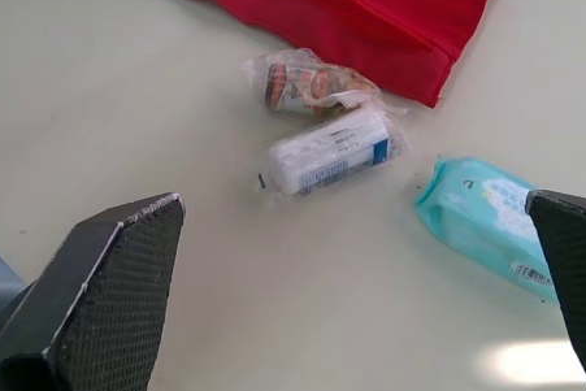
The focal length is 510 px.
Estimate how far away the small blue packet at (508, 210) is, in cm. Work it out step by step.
Physical size: about 5.0 cm
Edge pixels: (479, 262), (525, 182)
Apparent size = sqrt((525 - 479)^2 + (262 - 182)^2) = 92 px
Distance from the camera = focal length * physical size / apparent size = 510 * 5.0 / 92 = 27.7 cm
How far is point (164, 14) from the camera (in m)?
0.353
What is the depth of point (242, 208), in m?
0.280
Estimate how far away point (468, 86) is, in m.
0.337
